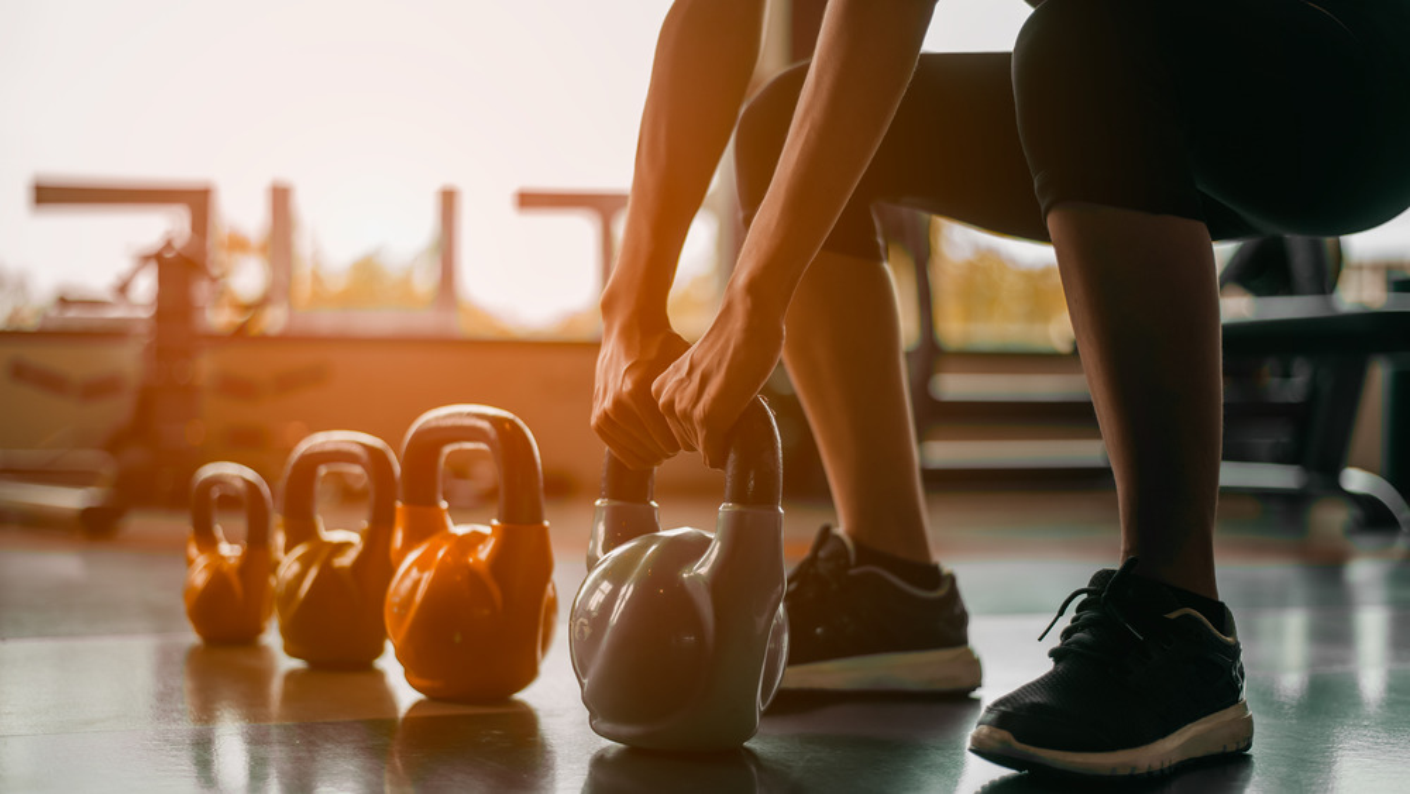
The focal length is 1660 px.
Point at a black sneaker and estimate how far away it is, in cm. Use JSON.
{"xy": [1125, 690], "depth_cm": 135.2}
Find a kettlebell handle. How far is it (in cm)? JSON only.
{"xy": [739, 464], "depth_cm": 134.3}
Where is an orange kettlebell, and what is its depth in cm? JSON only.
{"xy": [471, 569], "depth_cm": 158.5}
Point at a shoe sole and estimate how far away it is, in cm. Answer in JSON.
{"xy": [1127, 760], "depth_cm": 131.5}
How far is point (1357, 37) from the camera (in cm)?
142.3
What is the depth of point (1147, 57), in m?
1.409
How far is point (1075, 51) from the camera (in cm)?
142.0
